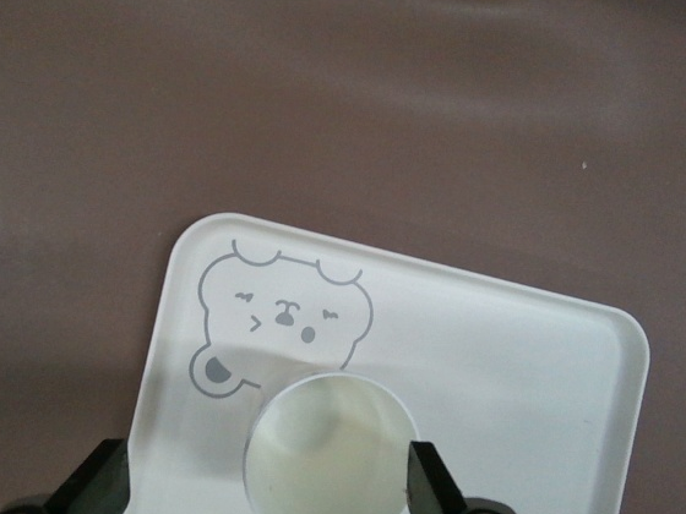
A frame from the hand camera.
<question>Would the gripper have to move left or right to meet the white cup?</question>
<answer>right</answer>
<question>Does reaching the cream-white rectangular bear tray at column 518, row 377 mean moving the hand left or right?</question>
<answer>right</answer>
<question>Would the gripper still be short of the cream-white rectangular bear tray after advancing 230 millimeters in the direction it points?</question>
<answer>no</answer>
<question>how far forward must the claw go to be level with the white cup
Measure in mm.</question>
<answer>approx. 111 millimeters</answer>
